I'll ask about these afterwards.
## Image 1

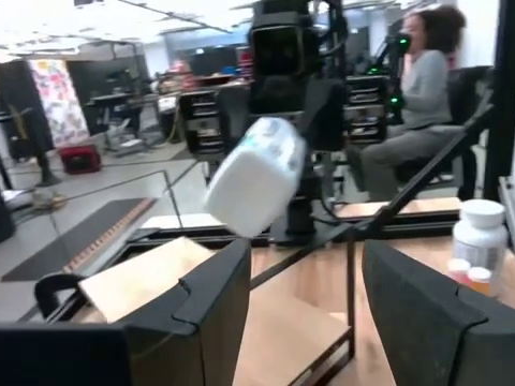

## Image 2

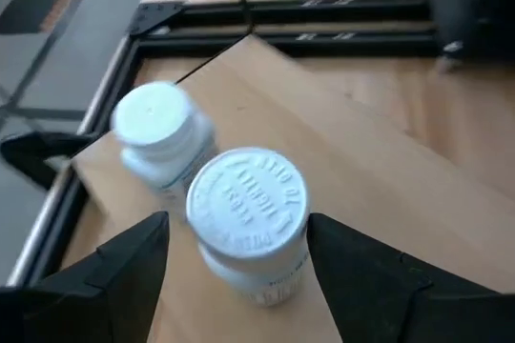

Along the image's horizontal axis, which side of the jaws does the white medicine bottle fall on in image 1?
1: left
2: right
2

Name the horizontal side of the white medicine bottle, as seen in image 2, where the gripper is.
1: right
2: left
1

